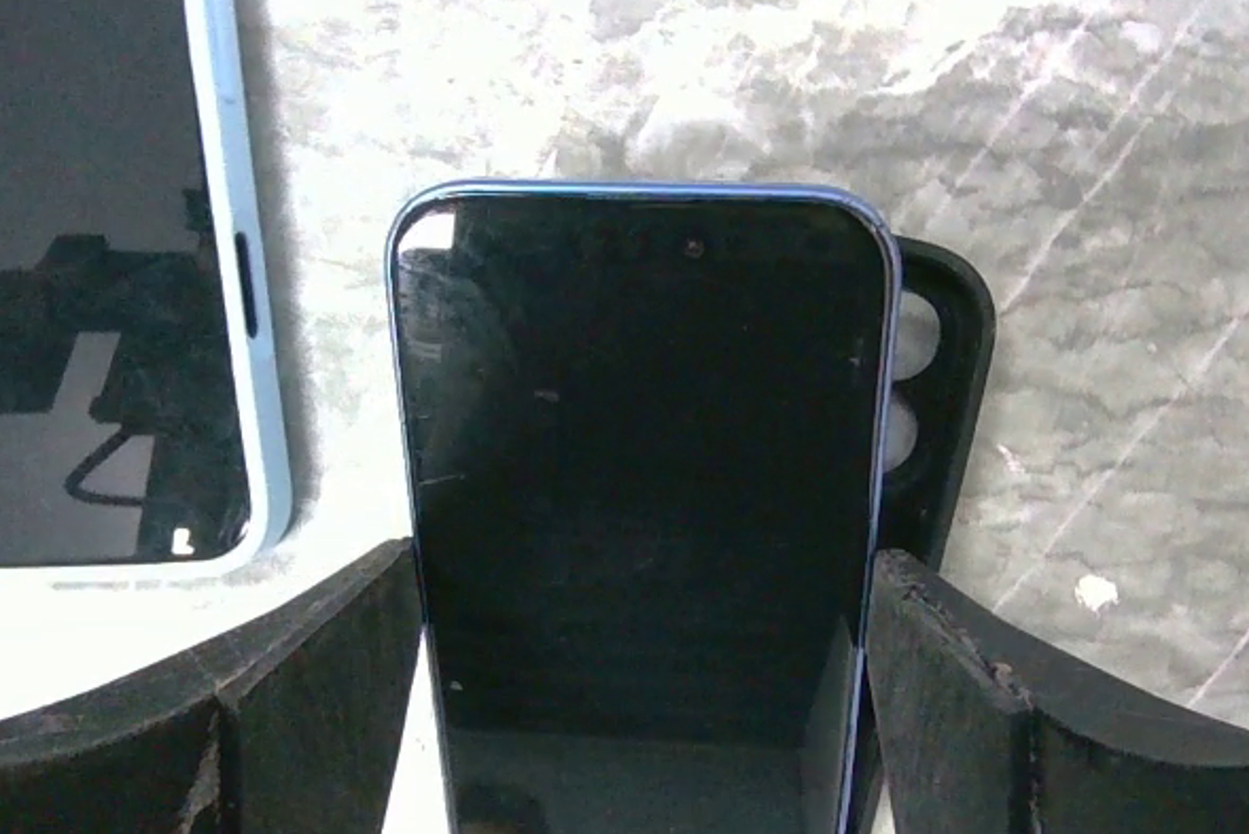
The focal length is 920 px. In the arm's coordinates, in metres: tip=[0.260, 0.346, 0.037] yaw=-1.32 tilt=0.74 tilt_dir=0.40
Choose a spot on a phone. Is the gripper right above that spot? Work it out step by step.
Phone: at (30, 100)
Going straight down, the gripper lands at: (651, 567)
Offset right in the image ≈ -0.114 m
Offset up in the image ≈ 0.079 m
Image right, in the arm's axes = (cos(yaw), sin(yaw)) = (cos(-1.32), sin(-1.32)) = (0.248, -0.969)
Image up, in the arm's axes = (-sin(yaw), cos(yaw)) = (0.969, 0.248)
Move = offset right × image right + offset up × image up = -0.114 × (0.248, -0.969) + 0.079 × (0.969, 0.248) = (0.048, 0.130) m
New position = tip + move = (0.260, 0.346) + (0.048, 0.130) = (0.308, 0.476) m
Length of the move = √(0.048² + 0.130²) = 0.139 m
Lined up (within 0.02 m)? 0.139 ≥ 0.02, so no
